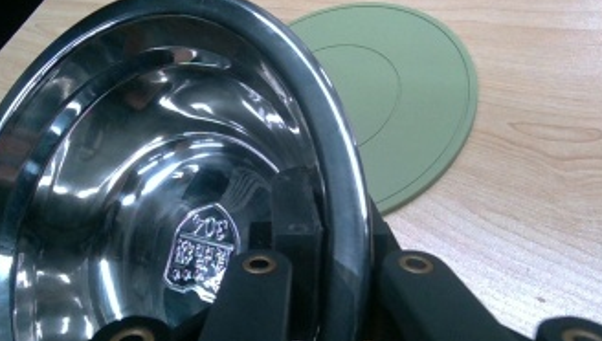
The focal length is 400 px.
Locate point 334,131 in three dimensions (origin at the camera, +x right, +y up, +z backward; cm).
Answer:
(0.7, 0.8, -8.5)

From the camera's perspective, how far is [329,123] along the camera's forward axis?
85 mm

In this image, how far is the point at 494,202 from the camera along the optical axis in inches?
7.26

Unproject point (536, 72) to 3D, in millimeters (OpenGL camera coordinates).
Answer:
(119, 50, -209)

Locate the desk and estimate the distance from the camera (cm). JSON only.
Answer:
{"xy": [568, 132], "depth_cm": 19.0}

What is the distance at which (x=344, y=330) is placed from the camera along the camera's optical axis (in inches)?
2.91

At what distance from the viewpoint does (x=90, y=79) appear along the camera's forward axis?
0.517 feet

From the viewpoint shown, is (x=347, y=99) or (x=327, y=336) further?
(x=347, y=99)

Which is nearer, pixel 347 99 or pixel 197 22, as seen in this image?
pixel 197 22

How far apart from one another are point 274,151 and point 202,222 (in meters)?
0.046

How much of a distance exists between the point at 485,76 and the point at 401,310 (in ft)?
0.618

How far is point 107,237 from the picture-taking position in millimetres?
172

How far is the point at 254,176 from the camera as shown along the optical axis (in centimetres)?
15.6

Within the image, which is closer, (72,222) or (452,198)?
(72,222)

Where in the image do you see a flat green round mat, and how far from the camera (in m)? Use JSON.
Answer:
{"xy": [413, 96], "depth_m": 0.221}

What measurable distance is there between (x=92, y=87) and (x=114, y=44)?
2.9cm

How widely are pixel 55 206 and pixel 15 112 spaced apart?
42 mm

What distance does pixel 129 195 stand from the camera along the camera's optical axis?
0.568 ft

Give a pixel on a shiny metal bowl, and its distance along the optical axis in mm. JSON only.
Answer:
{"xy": [145, 197], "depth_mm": 172}

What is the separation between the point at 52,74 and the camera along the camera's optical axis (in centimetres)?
15.0
